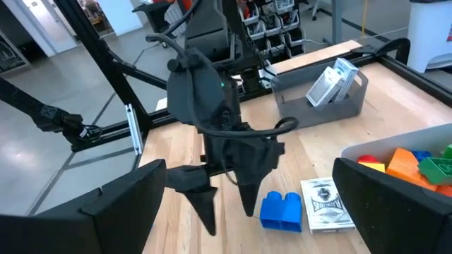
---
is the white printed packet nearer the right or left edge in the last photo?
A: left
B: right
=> B
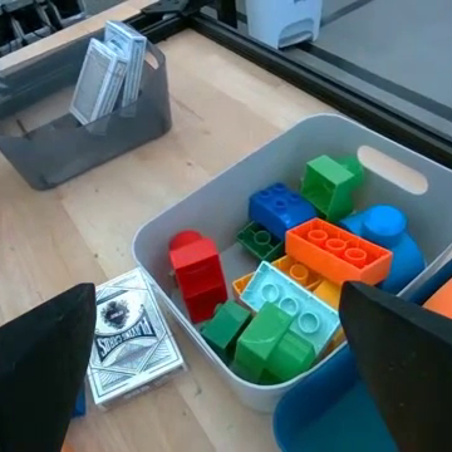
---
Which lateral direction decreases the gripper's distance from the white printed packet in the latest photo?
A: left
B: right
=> A
